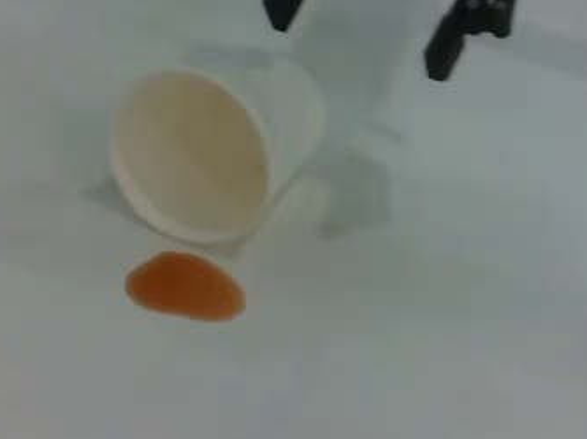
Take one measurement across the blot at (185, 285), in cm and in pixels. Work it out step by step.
Actual size ~ 4.5 cm
Opposite edges: (128, 274), (245, 297)
Size in pixels = sqrt((245 - 128)**2 + (297 - 274)**2) = 119 px
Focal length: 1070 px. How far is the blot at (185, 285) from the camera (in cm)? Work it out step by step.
Distance from the camera = focal length * actual size / size in pixels = 1070 * 4.5 / 119 = 40.5 cm
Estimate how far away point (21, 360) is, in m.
0.356
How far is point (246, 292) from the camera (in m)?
0.407
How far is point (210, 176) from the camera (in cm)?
43.8
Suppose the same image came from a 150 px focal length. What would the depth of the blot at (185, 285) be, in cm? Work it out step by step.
Distance from the camera = focal length * actual size / size in pixels = 150 * 4.5 / 119 = 5.7 cm
